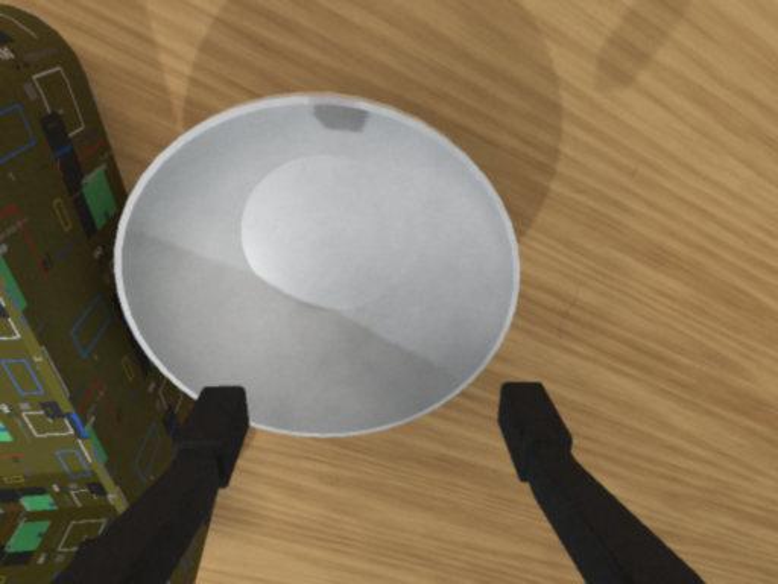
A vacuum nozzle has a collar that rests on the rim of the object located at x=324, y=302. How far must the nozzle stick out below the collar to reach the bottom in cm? roughly 4 cm
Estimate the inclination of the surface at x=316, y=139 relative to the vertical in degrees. roughly 51°
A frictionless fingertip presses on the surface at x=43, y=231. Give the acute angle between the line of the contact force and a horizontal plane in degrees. roughly 0°
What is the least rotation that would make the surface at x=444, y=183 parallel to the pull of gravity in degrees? roughly 40°
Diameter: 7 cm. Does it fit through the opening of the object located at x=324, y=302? yes
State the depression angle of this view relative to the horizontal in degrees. roughly 57°
